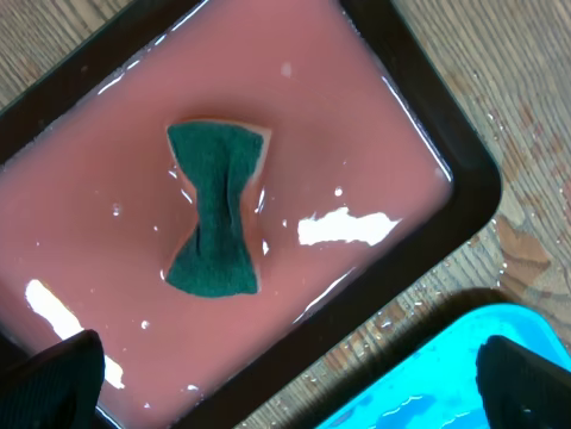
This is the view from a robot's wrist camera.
Report the depth value at point (224, 92).
The camera sees point (224, 92) at a depth of 208 mm.

Is point (421, 60) in front of point (24, 312), as seen from the camera? Return a boolean.
true

What's the distance to point (337, 55) from the camera position?
The estimated depth of point (337, 55) from the camera is 211 mm.

